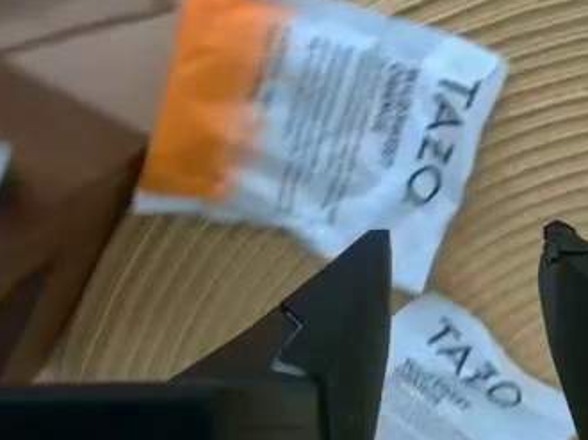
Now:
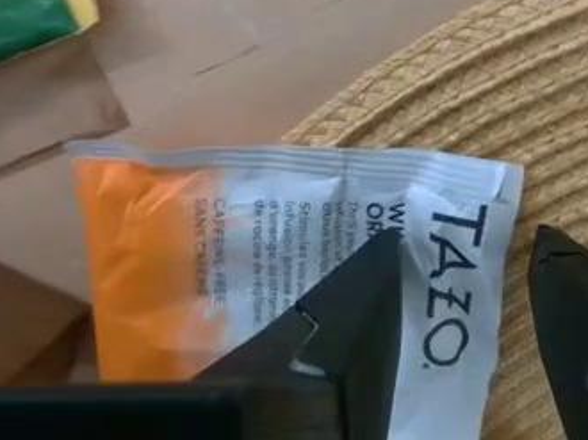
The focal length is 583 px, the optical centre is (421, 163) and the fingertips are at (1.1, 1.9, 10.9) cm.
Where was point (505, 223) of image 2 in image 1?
[489, 99]
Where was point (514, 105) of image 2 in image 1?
[498, 18]
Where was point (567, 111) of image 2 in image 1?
[528, 30]
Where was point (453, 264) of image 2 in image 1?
[445, 122]
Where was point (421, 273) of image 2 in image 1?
[420, 124]
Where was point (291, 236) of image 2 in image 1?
[332, 71]
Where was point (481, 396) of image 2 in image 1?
[441, 236]
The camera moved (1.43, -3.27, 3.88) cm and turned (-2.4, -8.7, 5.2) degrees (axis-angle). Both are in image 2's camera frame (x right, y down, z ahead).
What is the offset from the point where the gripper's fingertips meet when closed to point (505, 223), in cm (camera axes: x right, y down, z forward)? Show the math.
Match in image 1: (489, 99)
Lens distortion: small
With the camera's turn undone = (489, 99) rotated by (2.4, 8.7, -5.2) degrees = (574, 62)
Shift in y = 62 - 223 = -161 px
Pixels from centre = 62 - 163 = -101 px
Depth = (focal length · move down - pixels from centre · move ahead) / shift = (583 · (-3.27) - (-101) · 3.88) / (-161) = (-1906.41 - (-391.88)) / (-161) = -1514.53 / (-161) = 9.4 cm
Right of the camera = (x - centre x) · depth / focal length = (505 - 421) · 9.4 / 583 = 1.4 cm
Down from the camera = (y - centre y) · depth / focal length = (223 - 163) · 9.4 / 583 = 1.0 cm
Offset = (right, down, depth) - fingertips = (1.4, 1.0, 9.4) - (1.1, 1.9, 10.9) = (0.3, -0.9, -1.5) cm
Between the fingers? maybe
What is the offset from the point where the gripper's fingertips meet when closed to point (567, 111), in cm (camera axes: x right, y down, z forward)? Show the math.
Match in image 1: (528, 30)
Lens distortion: small
With the camera's turn undone = (528, 30) rotated by (2.4, 8.7, -5.2) degrees = (610, -16)
Shift in y = -16 - 111 = -127 px
Pixels from centre = -16 - 163 = -179 px
Depth = (focal length · move down - pixels from centre · move ahead) / shift = (583 · (-3.27) - (-179) · 3.88) / (-127) = (-1906.41 - (-694.52)) / (-127) = -1211.89 / (-127) = 9.5 cm
Right of the camera = (x - centre x) · depth / focal length = (567 - 421) · 9.5 / 583 = 2.4 cm
Down from the camera = (y - centre y) · depth / focal length = (111 - 163) · 9.5 / 583 = -0.8 cm
Offset = (right, down, depth) - fingertips = (2.4, -0.8, 9.5) - (1.1, 1.9, 10.9) = (1.3, -2.7, -1.4) cm
Between the fingers? no
